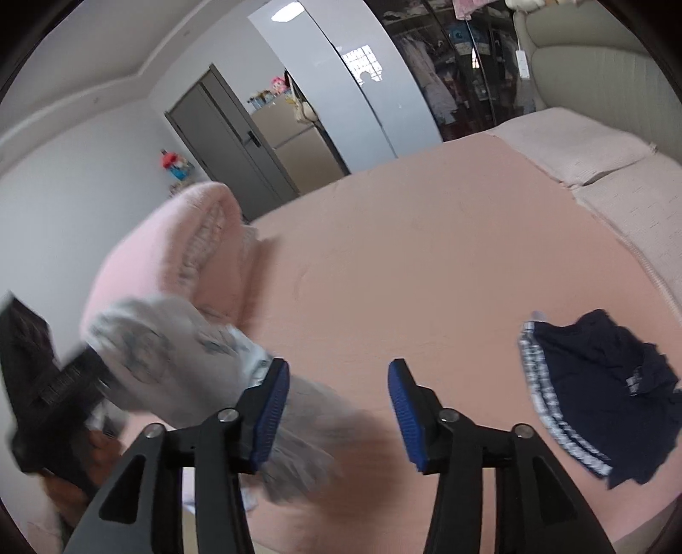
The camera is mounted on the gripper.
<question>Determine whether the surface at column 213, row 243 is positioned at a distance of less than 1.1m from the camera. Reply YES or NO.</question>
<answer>YES.</answer>
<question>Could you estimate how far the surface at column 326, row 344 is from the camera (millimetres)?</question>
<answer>507mm.</answer>
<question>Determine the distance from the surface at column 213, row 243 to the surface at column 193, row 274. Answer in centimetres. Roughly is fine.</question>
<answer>16cm.</answer>
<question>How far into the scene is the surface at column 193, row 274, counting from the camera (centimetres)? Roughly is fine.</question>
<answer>64cm.</answer>
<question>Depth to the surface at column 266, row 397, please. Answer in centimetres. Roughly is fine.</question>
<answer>9cm.</answer>
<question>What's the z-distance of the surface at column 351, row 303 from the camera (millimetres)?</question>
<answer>557mm.</answer>
